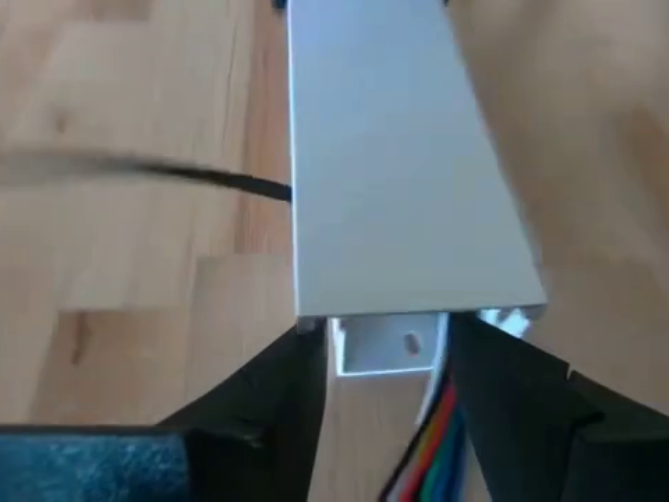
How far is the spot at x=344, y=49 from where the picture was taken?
Around 0.138 m
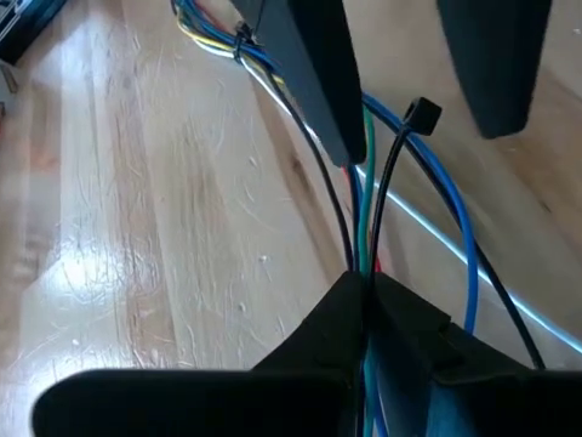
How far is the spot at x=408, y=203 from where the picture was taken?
Around 0.135 m
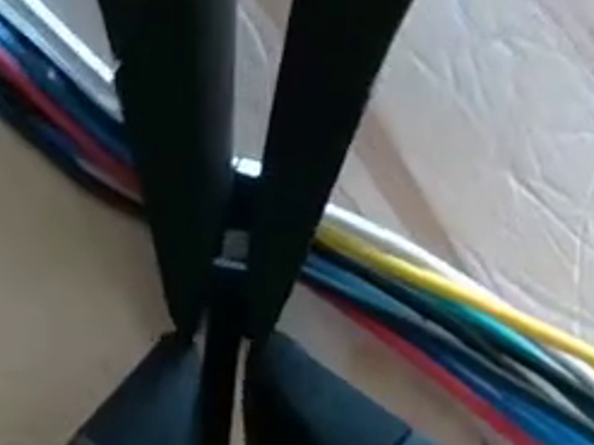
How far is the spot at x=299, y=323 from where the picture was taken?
Around 0.121 m
